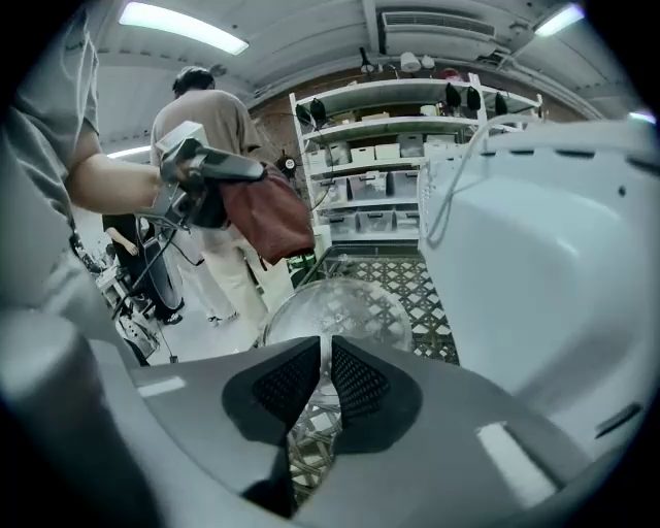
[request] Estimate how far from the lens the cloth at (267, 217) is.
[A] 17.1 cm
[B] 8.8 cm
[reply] A
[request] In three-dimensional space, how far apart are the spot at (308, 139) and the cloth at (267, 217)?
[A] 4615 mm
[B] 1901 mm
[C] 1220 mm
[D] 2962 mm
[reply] B
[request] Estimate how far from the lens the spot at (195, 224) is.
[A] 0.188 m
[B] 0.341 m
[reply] A
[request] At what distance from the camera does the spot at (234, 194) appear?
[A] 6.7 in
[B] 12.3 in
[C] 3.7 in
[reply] A
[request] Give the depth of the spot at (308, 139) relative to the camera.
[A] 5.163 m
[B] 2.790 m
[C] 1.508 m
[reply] C
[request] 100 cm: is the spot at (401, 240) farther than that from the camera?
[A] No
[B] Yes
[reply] B
